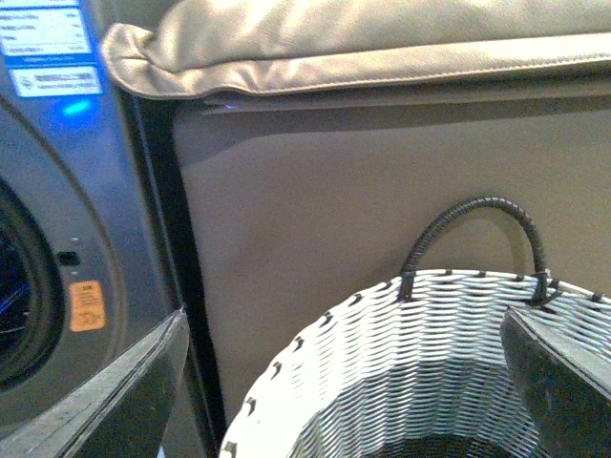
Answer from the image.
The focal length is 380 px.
Up or down in my own frame, to aim at the white woven basket located at column 400, row 364?

down

Does the end effector have to travel left to line up with the beige cushion located at column 362, row 47?

no

Where does the white woven basket located at column 400, row 364 sit, left or right, with respect to the gripper?

right

